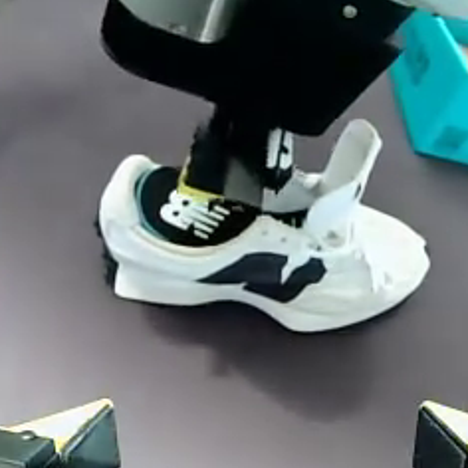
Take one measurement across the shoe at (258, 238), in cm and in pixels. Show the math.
Actual span ≈ 23.9 cm
Edge pixels: (114, 262), (390, 218)
Span in pixels = √((390 − 114)² + (262 − 218)²) = 279 px
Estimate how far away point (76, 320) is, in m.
0.326
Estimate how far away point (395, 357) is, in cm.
37.2
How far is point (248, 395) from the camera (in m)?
0.330
